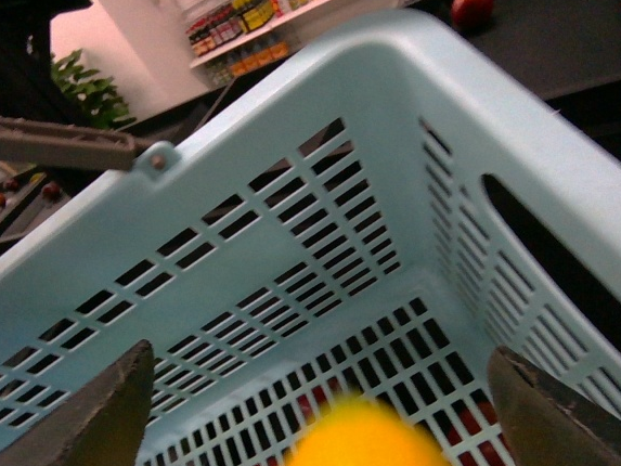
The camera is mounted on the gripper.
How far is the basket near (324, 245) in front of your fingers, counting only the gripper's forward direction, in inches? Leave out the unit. 6.5
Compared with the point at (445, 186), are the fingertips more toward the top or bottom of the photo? bottom
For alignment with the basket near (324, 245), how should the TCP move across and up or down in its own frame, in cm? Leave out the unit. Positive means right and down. (1.6, 5.8)
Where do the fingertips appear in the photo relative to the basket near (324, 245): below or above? below
